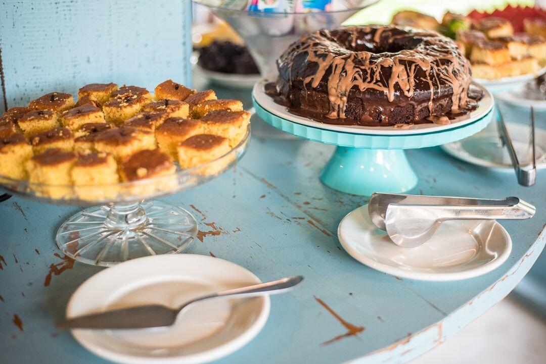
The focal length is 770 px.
Question: If you measured from the camera, would the serving tongs at pixel (x=437, y=211) or the turquoise cake stand at pixel (x=370, y=153) be closer?
[a] the turquoise cake stand [b] the serving tongs
Answer: b

Question: Need depth of the chocolate bundt cake at pixel (x=374, y=78) from the camera.
[a] 37.4 inches [b] 153.9 inches [c] 75.8 inches [d] 312.4 inches
Answer: a

Question: What's the z-distance of the spot at (x=353, y=230) from the camera?
[a] 59.3 inches [b] 100.1 inches [c] 169.2 inches [d] 35.1 inches
Answer: d

Question: Distance of the turquoise cake stand at pixel (x=370, y=153) relative to the white cake plate in background at pixel (x=430, y=255)?
[a] 80.2 inches [b] 38.2 inches [c] 18.2 inches [d] 8.7 inches
Answer: d

Question: Tell me the distance from the camera to the silver cake server at pixel (x=166, y=313).
[a] 15.7 inches [b] 29.6 inches
Answer: b

Question: Is the white cake plate in background at pixel (x=430, y=255) at a shallower depth than the spot at (x=150, y=14)?
[a] Yes [b] No
Answer: a

Question: Pick the nearer of the spot at (x=441, y=288) and the spot at (x=158, y=3).
[a] the spot at (x=441, y=288) [b] the spot at (x=158, y=3)
Answer: a

